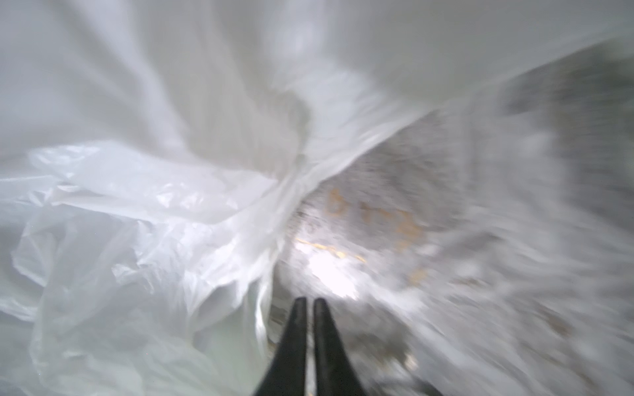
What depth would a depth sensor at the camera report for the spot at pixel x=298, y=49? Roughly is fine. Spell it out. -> thirteen centimetres
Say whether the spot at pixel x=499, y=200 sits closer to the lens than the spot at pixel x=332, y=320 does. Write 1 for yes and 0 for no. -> 0
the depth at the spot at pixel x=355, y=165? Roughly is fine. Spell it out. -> thirteen centimetres
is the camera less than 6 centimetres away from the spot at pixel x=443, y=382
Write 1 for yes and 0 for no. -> 0
